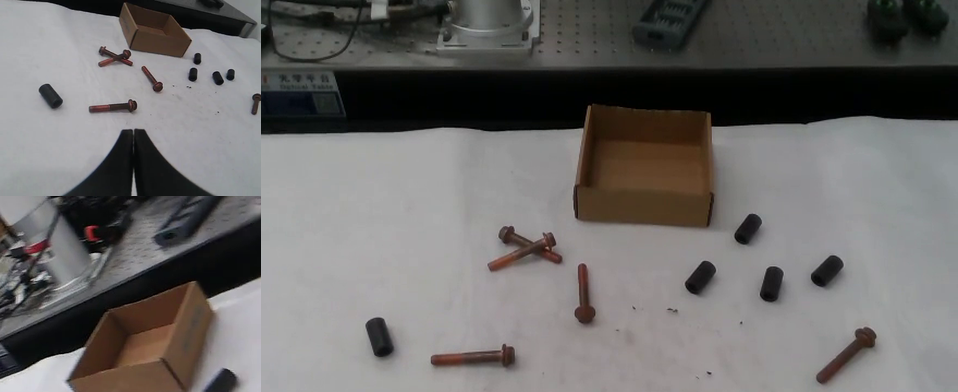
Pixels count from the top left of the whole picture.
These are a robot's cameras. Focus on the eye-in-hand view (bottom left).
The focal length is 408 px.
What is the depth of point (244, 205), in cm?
59.7
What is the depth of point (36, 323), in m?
0.78
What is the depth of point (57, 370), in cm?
67.2
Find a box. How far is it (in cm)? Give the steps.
Pixel: (143, 353)
Opposite edges: (69, 379), (208, 330)
Size in pixels = √((208 − 69)² + (379 − 330)²) = 147 px
Actual size ≈ 18.3 cm
Distance = focal length × actual size ÷ size in pixels = 408 × 18.3 ÷ 147 = 50.8 cm
